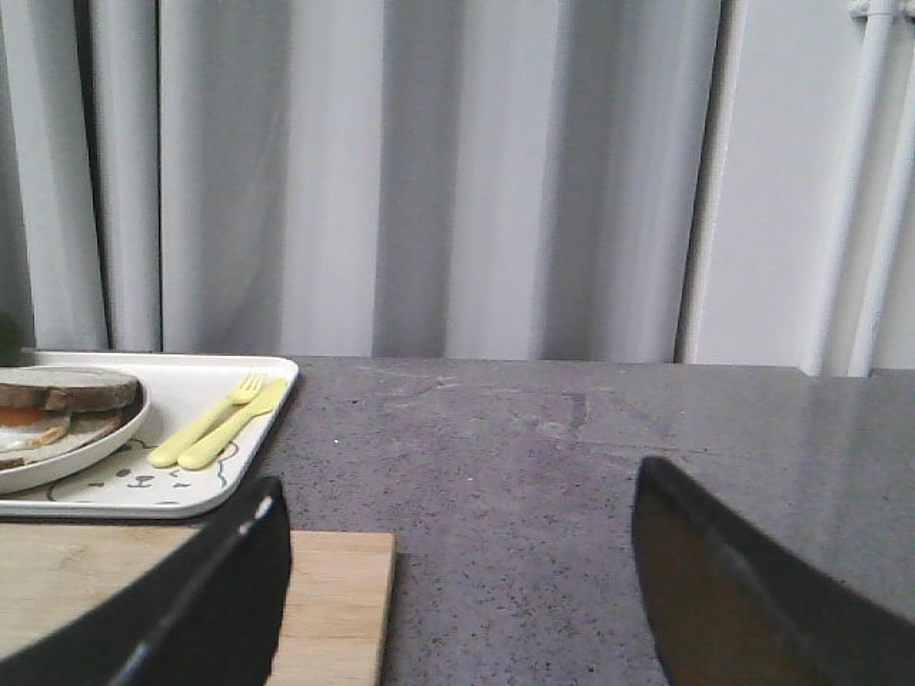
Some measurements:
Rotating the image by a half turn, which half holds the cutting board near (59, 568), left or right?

right

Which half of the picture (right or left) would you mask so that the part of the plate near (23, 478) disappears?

left

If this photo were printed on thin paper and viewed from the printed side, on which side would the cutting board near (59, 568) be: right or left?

left

